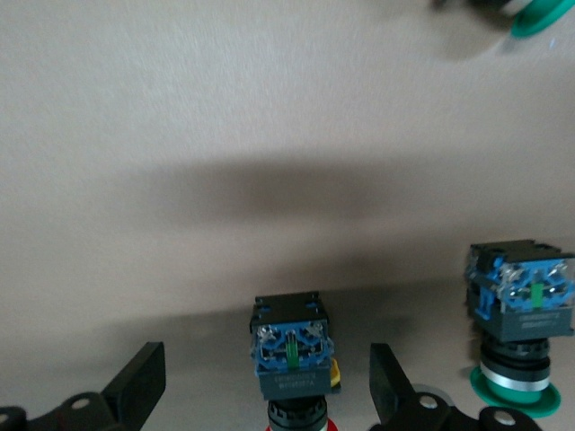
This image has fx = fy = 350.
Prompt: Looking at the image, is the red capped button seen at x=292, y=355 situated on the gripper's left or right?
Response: right

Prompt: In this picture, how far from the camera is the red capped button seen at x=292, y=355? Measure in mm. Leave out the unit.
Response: 158

